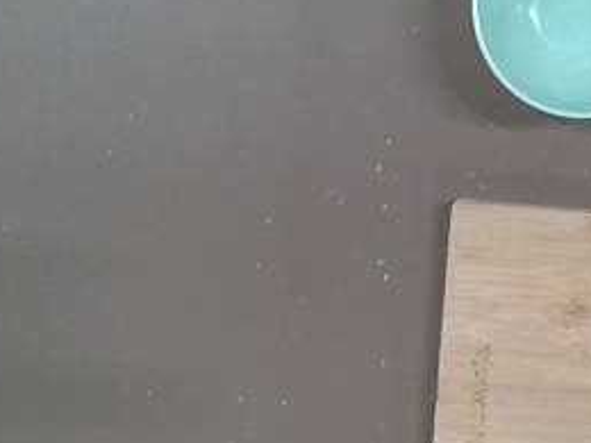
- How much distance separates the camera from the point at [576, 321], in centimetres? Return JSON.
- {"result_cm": 51.7}
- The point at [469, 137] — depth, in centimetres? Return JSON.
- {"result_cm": 52.8}
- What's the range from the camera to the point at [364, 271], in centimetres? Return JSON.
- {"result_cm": 55.4}
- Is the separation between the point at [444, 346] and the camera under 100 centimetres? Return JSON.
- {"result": true}
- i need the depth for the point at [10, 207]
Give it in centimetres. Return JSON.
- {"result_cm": 59.9}
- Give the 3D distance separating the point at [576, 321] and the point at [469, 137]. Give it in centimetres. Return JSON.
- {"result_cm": 13.0}
